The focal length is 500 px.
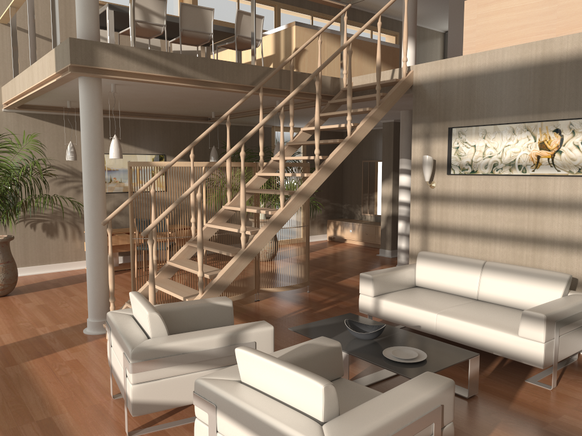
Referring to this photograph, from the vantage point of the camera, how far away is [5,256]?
6128 mm

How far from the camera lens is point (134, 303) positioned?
333cm

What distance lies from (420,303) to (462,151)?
1.69 meters

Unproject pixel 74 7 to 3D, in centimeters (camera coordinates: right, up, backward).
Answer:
(-325, 317, -756)

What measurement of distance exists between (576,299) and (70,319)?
4.73 m

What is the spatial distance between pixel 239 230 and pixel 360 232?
19.2 feet

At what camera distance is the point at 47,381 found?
147 inches

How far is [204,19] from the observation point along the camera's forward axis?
19.9 ft

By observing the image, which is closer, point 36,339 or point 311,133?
point 36,339

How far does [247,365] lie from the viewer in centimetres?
233

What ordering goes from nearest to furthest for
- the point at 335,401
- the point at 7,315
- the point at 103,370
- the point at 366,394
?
the point at 335,401 < the point at 366,394 < the point at 103,370 < the point at 7,315

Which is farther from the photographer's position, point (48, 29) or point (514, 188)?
point (48, 29)

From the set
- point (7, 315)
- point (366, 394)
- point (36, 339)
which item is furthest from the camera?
point (7, 315)

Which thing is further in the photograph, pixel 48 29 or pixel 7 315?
pixel 48 29

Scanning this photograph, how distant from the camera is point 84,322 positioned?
5157 mm

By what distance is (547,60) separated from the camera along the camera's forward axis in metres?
4.41

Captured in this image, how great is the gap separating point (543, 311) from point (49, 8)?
751 cm

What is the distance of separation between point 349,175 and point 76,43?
745 cm

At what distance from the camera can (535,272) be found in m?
4.17

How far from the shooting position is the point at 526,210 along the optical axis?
15.2 ft

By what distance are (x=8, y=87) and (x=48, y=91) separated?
172cm

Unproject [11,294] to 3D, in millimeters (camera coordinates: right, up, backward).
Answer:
(-3491, -960, -6286)

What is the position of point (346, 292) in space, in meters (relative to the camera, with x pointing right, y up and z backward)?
(0.71, -0.95, -6.43)
